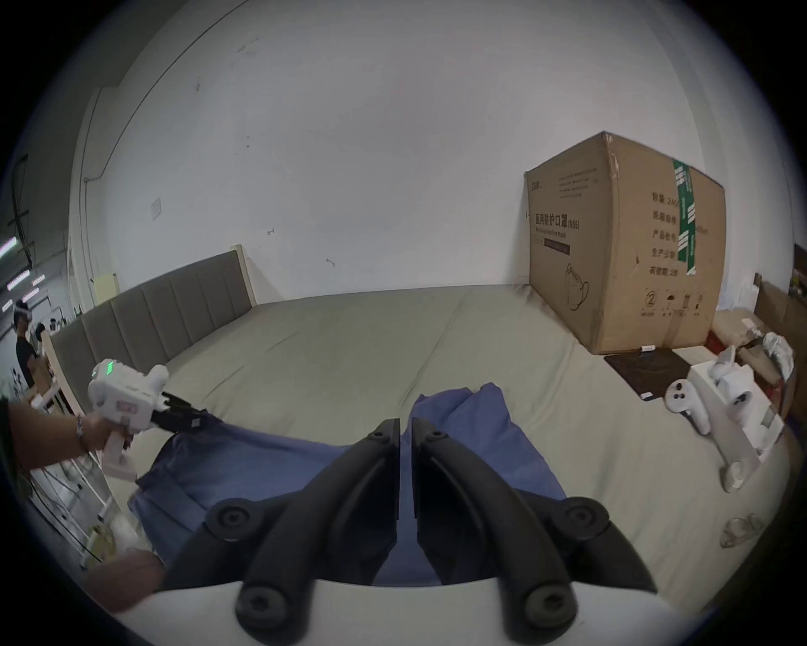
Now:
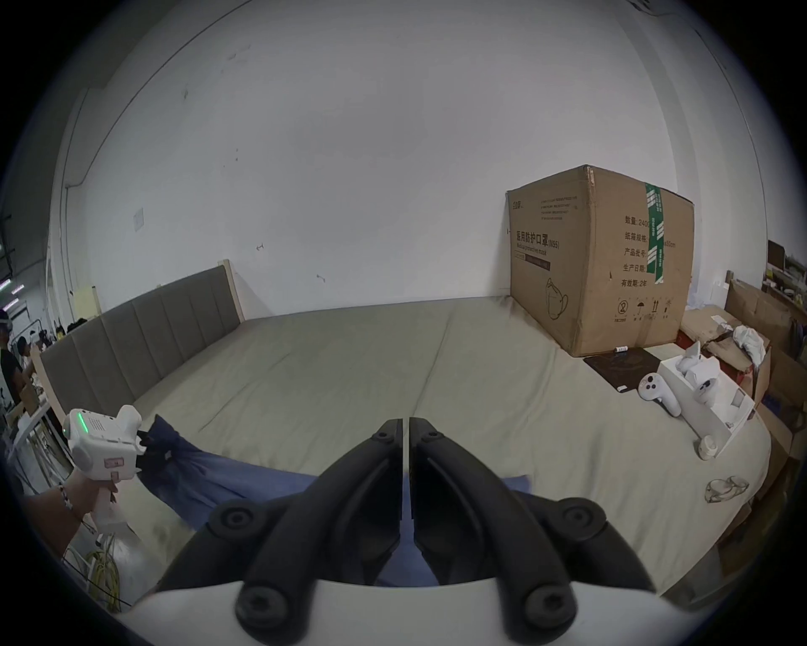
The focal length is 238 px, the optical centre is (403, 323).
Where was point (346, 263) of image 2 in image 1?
[356, 247]
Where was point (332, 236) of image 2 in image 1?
[342, 219]
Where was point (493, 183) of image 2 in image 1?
[510, 163]
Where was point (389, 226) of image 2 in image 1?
[400, 208]
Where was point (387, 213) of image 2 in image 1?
[398, 195]
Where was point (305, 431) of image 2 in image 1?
[284, 416]
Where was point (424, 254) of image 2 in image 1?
[437, 238]
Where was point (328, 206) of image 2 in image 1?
[337, 189]
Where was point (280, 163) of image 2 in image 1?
[289, 148]
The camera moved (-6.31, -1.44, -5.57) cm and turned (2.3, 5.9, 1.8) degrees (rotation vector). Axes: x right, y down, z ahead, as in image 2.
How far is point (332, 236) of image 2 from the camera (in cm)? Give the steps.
Match in image 1: (342, 219)
Lens distortion: too large to triangulate
Depth ≈ 106.0 cm
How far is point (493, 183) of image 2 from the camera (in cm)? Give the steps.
Match in image 1: (510, 163)
Lens distortion: too large to triangulate
Depth ≈ 91.5 cm
